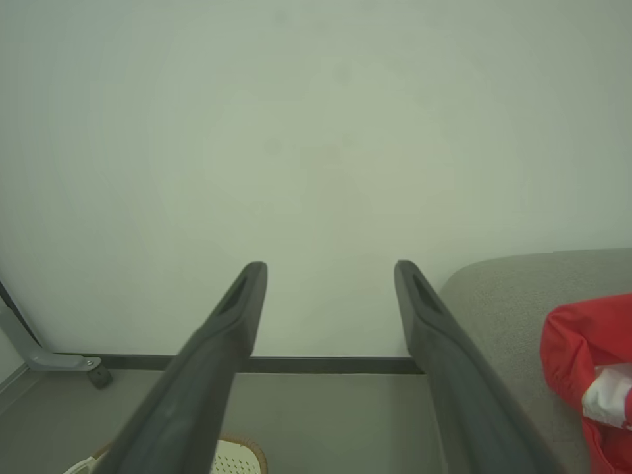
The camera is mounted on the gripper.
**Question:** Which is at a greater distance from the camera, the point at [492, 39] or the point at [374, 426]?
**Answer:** The point at [374, 426]

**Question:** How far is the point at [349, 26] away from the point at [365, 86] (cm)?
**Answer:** 8 cm

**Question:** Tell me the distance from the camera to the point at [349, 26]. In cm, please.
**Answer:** 46 cm

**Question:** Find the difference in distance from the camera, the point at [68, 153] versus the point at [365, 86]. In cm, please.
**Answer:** 15 cm

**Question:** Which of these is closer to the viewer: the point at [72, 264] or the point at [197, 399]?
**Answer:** The point at [197, 399]

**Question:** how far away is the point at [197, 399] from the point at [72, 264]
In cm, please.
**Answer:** 85 cm

